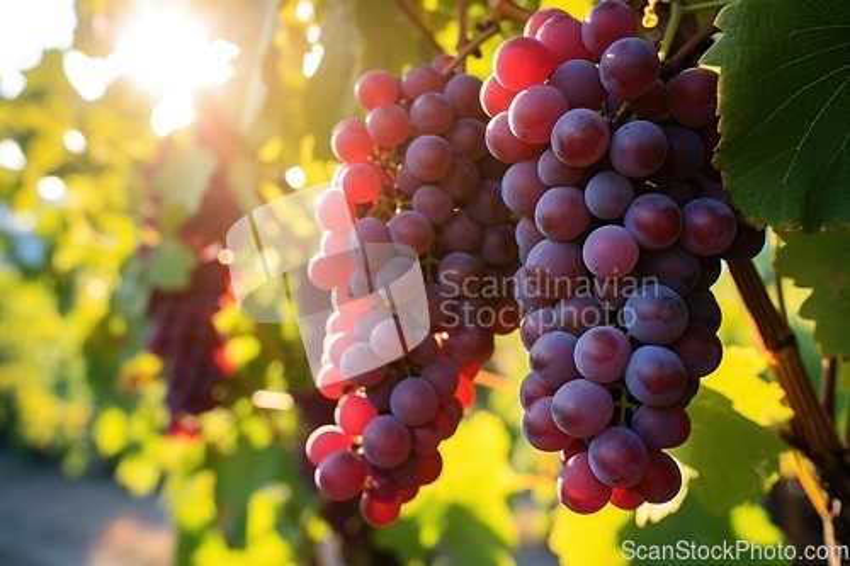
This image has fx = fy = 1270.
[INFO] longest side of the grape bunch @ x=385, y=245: 160 mm.
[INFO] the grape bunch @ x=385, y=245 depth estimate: 440 mm.
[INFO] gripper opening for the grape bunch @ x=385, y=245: 70 mm.
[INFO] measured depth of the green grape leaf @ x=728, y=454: 502 mm.
